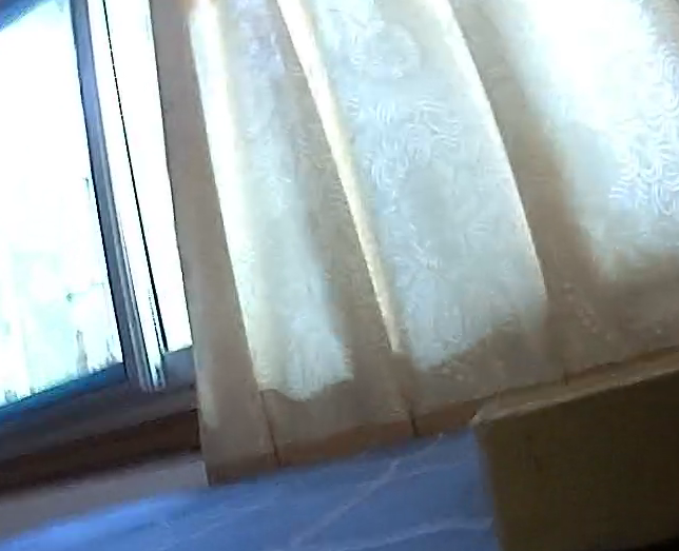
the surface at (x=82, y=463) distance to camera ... 880 mm
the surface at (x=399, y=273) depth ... 724 mm
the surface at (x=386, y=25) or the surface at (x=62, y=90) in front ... The surface at (x=386, y=25)
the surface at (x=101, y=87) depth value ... 1052 mm
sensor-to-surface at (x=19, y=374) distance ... 1068 mm
